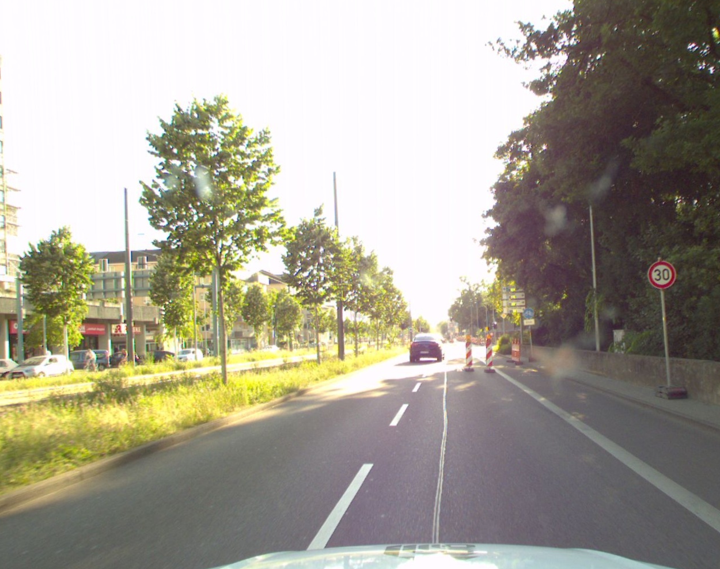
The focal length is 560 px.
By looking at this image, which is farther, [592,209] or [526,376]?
[526,376]

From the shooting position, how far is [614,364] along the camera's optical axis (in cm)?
1603

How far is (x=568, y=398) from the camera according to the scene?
12.8m

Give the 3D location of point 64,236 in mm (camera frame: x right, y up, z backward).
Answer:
(-12732, 1937, -26338)

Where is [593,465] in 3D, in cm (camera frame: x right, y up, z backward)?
(271, -207, -607)

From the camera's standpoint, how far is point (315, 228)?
2411 centimetres

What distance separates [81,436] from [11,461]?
1.42m

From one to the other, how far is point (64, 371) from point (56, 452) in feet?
69.6

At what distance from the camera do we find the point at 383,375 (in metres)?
23.1

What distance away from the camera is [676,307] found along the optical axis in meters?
13.1

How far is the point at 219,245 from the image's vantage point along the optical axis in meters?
14.1

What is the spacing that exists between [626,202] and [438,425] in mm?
10266

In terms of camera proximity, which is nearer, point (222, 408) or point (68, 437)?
point (68, 437)

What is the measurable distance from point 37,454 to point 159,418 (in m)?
2.10

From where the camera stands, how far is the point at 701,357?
12.1 metres

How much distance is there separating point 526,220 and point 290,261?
10.7m

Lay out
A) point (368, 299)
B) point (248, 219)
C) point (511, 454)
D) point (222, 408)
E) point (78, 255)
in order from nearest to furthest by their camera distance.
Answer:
point (511, 454)
point (222, 408)
point (248, 219)
point (78, 255)
point (368, 299)

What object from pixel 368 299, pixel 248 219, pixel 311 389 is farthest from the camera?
pixel 368 299

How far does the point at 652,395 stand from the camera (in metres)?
11.7

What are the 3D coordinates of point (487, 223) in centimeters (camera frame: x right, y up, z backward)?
(696, 318, -2975)

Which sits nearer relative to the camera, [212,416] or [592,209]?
[212,416]

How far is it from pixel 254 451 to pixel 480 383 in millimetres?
11610

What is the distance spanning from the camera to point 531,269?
25.3 meters
